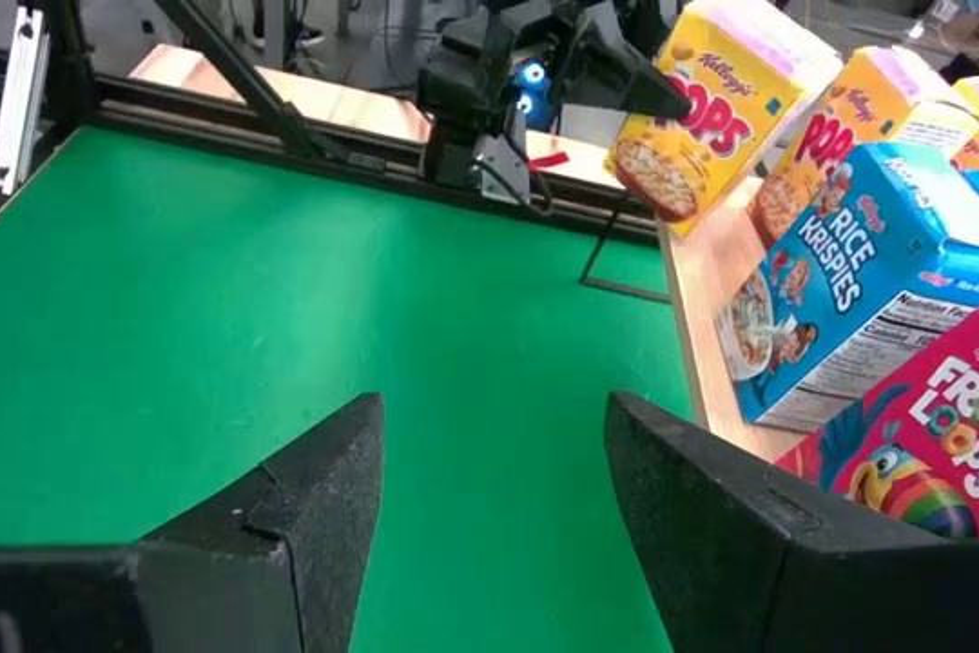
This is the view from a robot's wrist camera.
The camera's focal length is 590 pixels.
jaw tip to the blue cereal box at (898, 253) distance ... 0.204 meters
the red cereal box at (925, 450) sideways distance from gripper ... Right: 0.148 meters
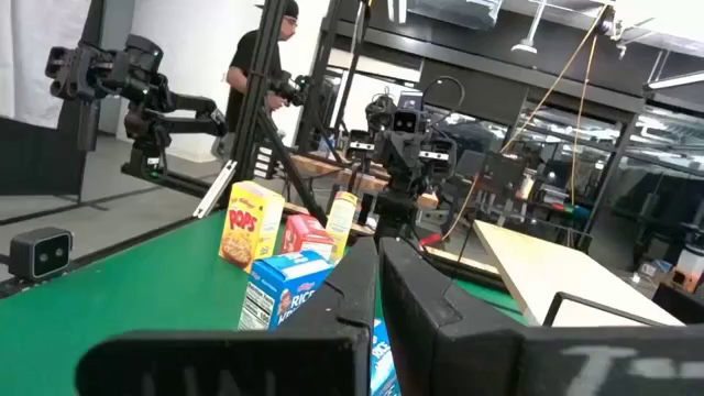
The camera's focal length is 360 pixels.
jaw tip to the blue cereal box at (287, 275) distance ... 0.209 meters
the red box at (306, 237) sideways distance from gripper ... Left: 0.059 meters
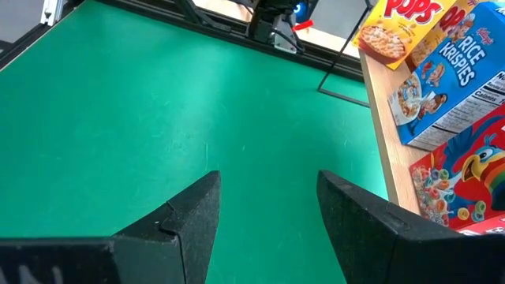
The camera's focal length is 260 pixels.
jaw tip to the blue cereal box at (451, 91) distance ... 0.212 meters
the red box at (458, 173) sideways distance from gripper ... Right: 0.150 meters
